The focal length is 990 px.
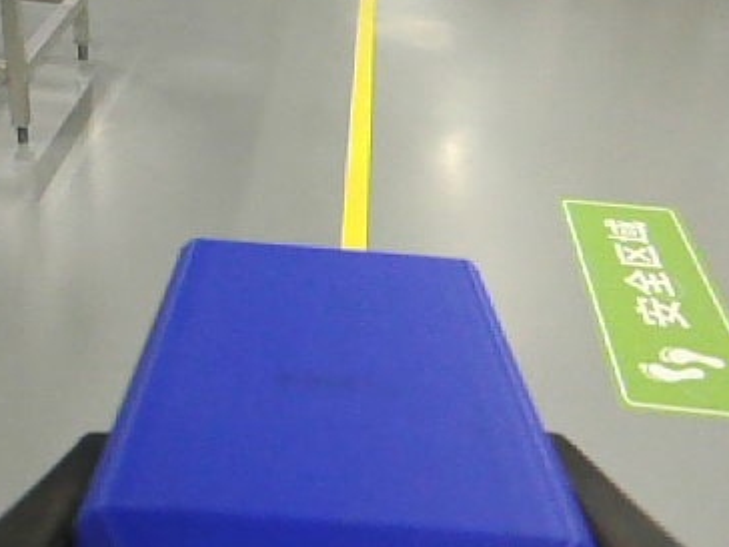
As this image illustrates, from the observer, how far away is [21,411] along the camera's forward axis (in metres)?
1.565

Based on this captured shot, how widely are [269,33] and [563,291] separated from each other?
155.8 centimetres

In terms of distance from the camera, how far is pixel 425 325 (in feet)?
0.421

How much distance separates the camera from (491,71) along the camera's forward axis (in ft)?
10.099

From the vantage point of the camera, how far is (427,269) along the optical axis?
6.12 inches

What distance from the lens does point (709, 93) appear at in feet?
10.172

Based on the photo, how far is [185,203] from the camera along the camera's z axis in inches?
86.03

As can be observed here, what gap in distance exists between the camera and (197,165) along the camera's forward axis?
2.348 metres

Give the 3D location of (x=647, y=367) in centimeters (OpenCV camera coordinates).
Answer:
(52.0, 17.3, 185.2)

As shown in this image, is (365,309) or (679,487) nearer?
(365,309)

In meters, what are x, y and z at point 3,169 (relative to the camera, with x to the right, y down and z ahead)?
(-0.821, -0.237, 2.228)

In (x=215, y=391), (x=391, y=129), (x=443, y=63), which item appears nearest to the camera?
(x=215, y=391)

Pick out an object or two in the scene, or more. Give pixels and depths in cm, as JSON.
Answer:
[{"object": "grey floor", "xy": [91, 271], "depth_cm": 192.0}, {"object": "blue block", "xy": [329, 413], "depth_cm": 10.6}]

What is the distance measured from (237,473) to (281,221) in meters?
2.082

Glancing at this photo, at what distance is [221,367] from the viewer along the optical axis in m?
0.113

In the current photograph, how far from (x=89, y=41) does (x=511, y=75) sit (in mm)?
1267

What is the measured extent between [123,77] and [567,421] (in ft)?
5.439

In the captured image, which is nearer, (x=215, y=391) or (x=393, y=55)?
(x=215, y=391)
